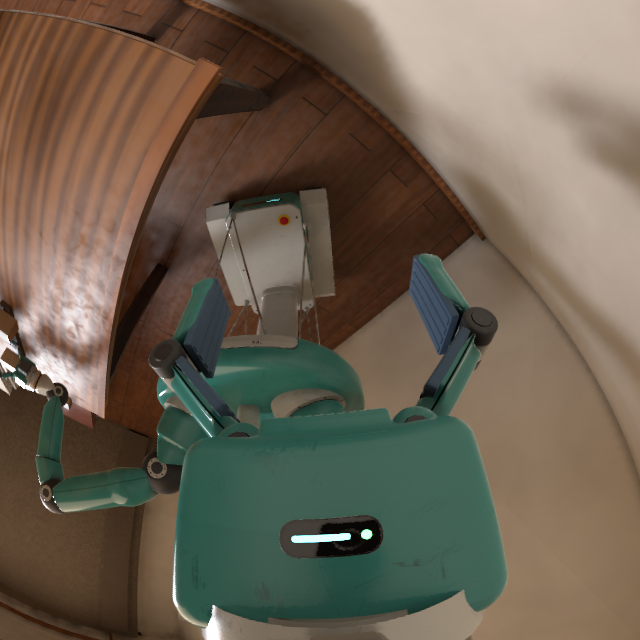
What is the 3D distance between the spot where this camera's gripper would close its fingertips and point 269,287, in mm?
1079

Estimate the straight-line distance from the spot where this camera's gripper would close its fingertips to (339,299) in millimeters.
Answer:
1413

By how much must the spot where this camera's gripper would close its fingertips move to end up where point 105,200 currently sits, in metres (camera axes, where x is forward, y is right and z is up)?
(0.137, -0.297, 0.148)

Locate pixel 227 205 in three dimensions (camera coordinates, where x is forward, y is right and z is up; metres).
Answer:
(1.000, -0.376, 0.465)

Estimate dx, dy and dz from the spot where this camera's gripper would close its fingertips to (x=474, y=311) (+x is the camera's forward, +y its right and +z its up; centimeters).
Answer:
(-4.3, 6.0, -1.5)

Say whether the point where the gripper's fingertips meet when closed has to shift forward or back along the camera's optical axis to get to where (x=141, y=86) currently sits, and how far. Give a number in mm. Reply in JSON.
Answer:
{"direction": "forward", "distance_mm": 46}

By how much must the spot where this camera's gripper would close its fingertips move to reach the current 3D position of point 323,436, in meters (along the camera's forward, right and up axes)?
(-0.079, 0.002, -0.044)

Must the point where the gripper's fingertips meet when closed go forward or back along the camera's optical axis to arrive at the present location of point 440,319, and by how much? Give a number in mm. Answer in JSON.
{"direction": "back", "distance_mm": 32}

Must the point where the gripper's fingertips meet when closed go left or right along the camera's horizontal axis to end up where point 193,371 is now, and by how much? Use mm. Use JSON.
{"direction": "left", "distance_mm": 42}

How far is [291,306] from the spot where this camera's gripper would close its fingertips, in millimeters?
977

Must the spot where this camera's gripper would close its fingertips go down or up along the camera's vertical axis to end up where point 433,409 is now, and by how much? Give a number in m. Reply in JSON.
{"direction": "down", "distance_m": 0.046}

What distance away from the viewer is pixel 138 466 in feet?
8.636

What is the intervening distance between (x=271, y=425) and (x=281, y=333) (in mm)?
937

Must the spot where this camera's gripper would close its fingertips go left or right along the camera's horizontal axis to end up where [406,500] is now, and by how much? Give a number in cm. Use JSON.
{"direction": "right", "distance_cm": 1.8}

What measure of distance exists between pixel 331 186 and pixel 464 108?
851mm

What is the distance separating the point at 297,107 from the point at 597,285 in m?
1.093

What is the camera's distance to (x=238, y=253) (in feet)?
3.454

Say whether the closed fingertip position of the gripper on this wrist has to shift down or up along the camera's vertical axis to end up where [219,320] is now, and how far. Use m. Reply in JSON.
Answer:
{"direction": "down", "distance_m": 0.019}

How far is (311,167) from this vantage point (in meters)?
1.021

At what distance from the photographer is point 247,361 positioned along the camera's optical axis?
0.493 metres
